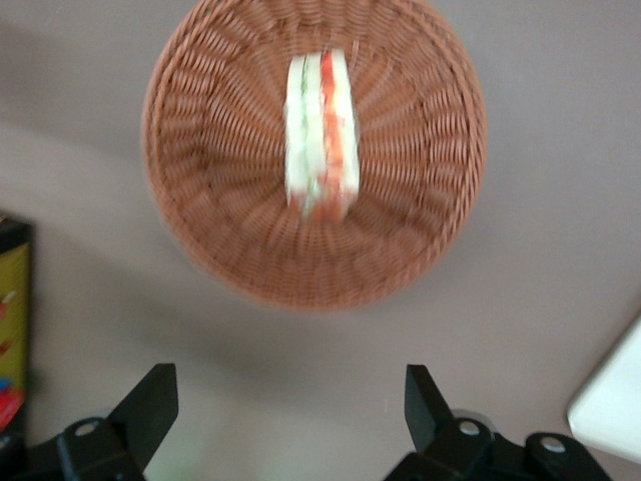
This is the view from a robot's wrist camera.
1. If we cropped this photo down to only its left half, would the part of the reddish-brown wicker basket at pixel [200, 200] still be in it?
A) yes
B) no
A
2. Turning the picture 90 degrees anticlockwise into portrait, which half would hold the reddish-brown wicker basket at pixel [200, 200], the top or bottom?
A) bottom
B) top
A
